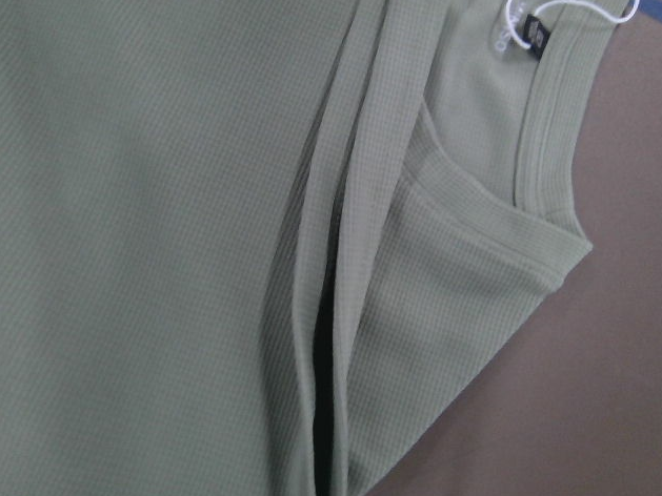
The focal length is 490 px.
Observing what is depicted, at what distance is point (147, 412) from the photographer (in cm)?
17.5

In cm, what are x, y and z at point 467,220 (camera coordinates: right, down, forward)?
(5.7, -1.2, 20.1)

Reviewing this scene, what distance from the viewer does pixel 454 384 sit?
194 millimetres

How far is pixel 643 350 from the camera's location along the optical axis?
0.681ft

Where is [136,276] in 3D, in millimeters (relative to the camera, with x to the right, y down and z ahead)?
(-72, 11, 181)

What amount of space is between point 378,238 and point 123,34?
0.129 m

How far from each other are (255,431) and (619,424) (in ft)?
0.497

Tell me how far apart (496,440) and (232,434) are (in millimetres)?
105

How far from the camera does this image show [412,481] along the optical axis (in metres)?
0.192

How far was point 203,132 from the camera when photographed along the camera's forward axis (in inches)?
7.56

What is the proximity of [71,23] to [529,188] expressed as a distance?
19.6cm

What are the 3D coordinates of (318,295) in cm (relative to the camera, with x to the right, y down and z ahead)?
(-0.5, 1.9, 18.8)

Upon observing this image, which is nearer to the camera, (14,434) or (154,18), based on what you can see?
(14,434)

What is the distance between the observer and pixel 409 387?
7.59 inches

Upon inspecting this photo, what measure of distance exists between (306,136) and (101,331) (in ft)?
0.352

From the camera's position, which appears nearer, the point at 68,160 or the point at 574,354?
the point at 68,160

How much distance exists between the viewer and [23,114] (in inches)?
7.23

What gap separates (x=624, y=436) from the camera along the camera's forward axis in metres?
0.203

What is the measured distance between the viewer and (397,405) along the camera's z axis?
0.191m

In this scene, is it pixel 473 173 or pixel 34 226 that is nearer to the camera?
pixel 34 226

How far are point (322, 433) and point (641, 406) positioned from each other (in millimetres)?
137
